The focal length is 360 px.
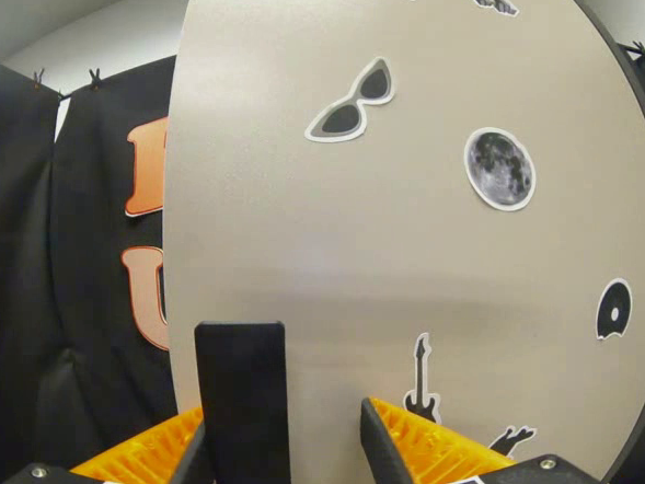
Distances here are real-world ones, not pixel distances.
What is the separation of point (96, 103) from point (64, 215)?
0.450 meters

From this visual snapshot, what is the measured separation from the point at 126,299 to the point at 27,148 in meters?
0.676

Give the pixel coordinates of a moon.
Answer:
[499, 169]

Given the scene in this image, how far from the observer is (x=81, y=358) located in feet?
2.639

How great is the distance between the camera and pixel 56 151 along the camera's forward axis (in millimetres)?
915

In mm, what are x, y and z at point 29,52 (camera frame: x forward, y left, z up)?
(1241, 1649, 1308)

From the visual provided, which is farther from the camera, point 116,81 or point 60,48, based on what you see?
point 60,48

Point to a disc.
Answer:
(612,309)

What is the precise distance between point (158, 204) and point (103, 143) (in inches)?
13.67

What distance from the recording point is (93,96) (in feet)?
3.125

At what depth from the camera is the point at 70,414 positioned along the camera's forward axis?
73.5cm

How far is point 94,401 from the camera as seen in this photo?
787 mm

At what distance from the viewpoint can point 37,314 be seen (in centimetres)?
76.6

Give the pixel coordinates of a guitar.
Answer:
(422, 383)

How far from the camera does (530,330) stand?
16.0cm

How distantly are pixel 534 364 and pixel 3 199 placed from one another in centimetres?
119.9

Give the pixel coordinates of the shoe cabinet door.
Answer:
(417, 263)

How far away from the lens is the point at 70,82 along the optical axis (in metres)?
1.022

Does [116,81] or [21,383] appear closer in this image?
[21,383]

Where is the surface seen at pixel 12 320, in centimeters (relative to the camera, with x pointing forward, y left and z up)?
(69.3, 84.9, -24.0)
